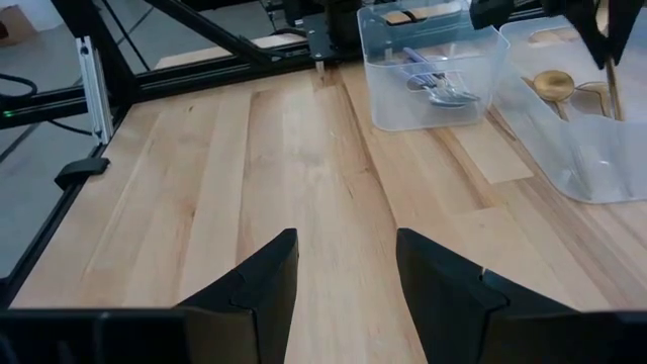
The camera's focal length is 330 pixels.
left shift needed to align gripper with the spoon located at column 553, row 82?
No
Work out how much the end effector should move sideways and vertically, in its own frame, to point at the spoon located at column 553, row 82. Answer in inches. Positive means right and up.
[10.1, 1.3]
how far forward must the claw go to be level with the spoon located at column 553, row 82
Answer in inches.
11.5
